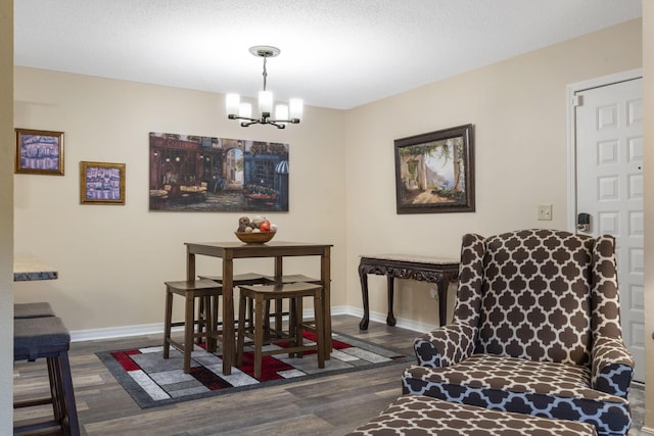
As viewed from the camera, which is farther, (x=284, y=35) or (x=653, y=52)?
(x=284, y=35)

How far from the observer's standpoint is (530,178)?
4.08 meters

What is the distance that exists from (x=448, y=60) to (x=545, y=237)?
7.13ft

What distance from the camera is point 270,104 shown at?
3867 mm

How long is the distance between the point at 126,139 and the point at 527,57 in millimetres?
3447

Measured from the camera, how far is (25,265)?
218 cm

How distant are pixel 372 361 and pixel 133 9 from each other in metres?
2.84

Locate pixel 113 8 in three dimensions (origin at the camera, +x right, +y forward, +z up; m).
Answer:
(-1.29, 3.27, 1.27)

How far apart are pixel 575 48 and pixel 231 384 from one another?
3252 millimetres

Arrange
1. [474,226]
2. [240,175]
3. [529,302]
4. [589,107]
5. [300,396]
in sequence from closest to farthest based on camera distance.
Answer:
[529,302] → [300,396] → [589,107] → [474,226] → [240,175]

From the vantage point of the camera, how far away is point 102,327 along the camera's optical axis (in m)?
4.73

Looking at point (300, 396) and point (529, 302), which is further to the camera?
point (300, 396)

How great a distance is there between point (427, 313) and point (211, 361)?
2090mm

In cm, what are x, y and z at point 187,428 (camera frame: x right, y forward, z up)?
(-68, 263, -103)

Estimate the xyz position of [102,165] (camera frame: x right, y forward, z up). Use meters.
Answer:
(-1.96, 4.72, 0.46)

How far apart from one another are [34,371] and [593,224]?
3.91 m

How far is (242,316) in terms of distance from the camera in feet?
12.0

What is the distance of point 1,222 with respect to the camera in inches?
63.9

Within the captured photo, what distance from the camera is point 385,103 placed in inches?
217

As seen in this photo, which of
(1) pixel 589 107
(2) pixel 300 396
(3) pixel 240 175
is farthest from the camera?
(3) pixel 240 175

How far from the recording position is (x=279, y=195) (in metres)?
5.63

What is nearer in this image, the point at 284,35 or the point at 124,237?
the point at 284,35

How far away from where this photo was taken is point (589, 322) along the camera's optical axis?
7.66ft
